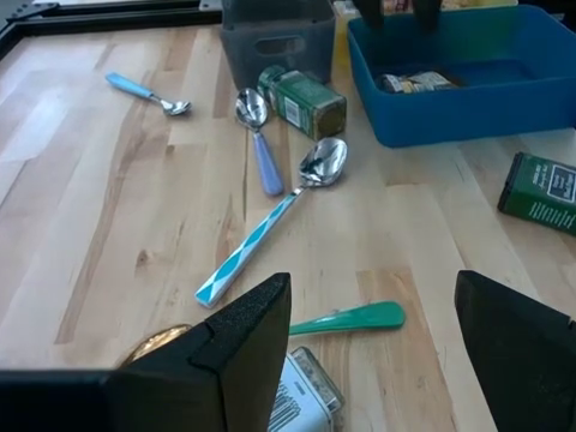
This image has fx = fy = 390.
<question>left or right for the metal spoon at (321, 167)
Reply in plain English.</question>
<answer>Hmm, left.</answer>
<question>Move the jaws to point at the green-handled spoon at (379, 316): how far each way? Reply in plain English.</question>
<answer>Shift 1.8 centimeters right and 10.2 centimeters down.</answer>
<question>Along the gripper's pointing direction, how far is the fingertip plane from the green-handled spoon at (379, 316)? Reply in plain English.</question>
<answer>Around 13.8 centimeters forward.</answer>
<question>Still short of the metal spoon at (321, 167) after the jaws advance 40 centimeters straight ahead?</question>
<answer>no</answer>
